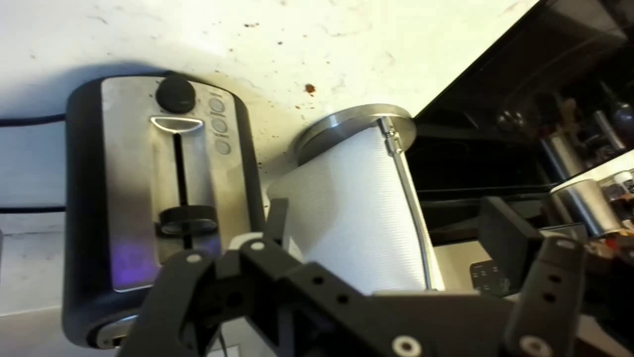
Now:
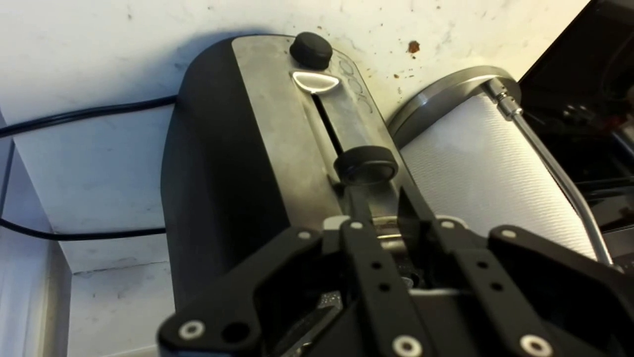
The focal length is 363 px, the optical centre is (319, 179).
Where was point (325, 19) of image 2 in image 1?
[222, 65]
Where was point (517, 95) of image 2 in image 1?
[409, 131]
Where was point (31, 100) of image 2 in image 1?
out of view
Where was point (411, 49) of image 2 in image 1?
[308, 90]
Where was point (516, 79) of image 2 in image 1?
[412, 115]
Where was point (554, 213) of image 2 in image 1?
[401, 242]
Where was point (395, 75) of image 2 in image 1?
[296, 106]
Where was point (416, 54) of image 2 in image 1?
[313, 93]
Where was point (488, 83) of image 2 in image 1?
[381, 120]
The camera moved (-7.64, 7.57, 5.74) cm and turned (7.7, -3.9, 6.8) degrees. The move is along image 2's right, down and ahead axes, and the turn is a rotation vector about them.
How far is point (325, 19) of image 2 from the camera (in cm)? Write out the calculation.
Same point in image 1: (222, 65)
Lens distortion: small
Corrected for the turn = (222, 65) rotated by (-7.7, 3.9, -6.8) degrees = (241, 128)
Parallax in y = 128 - 19 = 109 px
Pixels from centre = 128 - 179 = -51 px
Depth = (focal length * move down - pixels from centre * move ahead) / parallax = (363 * 7.57 - (-51) * 5.74) / 109 = (2747.91 - (-292.74)) / 109 = 3040.65 / 109 = 27.9 cm
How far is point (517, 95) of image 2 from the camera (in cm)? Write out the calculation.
Same point in image 1: (409, 131)
Lens distortion: small
Corrected for the turn = (409, 131) rotated by (-7.7, 3.9, -6.8) degrees = (431, 168)
Parallax in x = 431 - 517 = -86 px
Pixels from centre = 431 - 319 = 112 px
Depth = (focal length * move right - pixels from centre * move ahead) / parallax = (363 * (-7.64) - 112 * 5.74) / (-86) = (-2773.32 - 642.88) / (-86) = -3416.2 / (-86) = 39.7 cm
